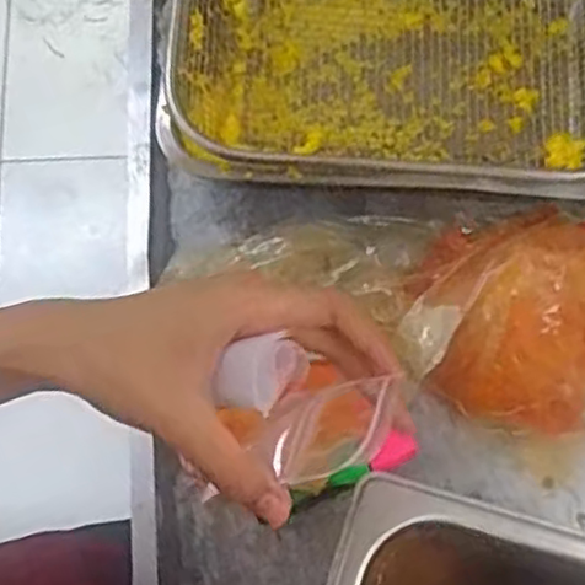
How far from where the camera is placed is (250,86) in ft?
1.826

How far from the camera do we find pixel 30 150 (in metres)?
1.475

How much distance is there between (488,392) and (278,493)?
0.709 feet

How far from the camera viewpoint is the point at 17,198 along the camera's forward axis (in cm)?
150.2

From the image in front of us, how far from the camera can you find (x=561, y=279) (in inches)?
18.39

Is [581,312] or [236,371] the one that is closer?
[236,371]

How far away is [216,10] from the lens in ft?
1.812

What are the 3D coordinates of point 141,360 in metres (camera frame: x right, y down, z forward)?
(-0.056, 0.026, 0.316)

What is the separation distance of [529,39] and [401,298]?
21.0cm

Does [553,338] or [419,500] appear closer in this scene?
[419,500]

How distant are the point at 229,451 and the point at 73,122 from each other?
125.4cm

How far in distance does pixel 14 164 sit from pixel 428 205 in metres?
1.093

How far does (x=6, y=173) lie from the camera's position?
4.867ft

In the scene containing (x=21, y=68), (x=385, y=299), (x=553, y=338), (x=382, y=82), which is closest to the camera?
(x=553, y=338)

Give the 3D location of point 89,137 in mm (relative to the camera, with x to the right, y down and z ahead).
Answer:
(-342, -263, 1449)

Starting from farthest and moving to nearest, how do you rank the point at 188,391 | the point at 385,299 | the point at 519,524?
the point at 385,299, the point at 519,524, the point at 188,391

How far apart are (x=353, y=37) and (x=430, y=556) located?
35.0 centimetres

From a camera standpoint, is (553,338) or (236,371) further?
(553,338)

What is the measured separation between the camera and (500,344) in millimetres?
465

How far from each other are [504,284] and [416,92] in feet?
0.546

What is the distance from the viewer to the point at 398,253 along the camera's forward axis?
514 mm

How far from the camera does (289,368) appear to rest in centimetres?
32.1

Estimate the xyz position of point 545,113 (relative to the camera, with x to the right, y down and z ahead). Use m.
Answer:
(0.170, -0.120, 0.537)
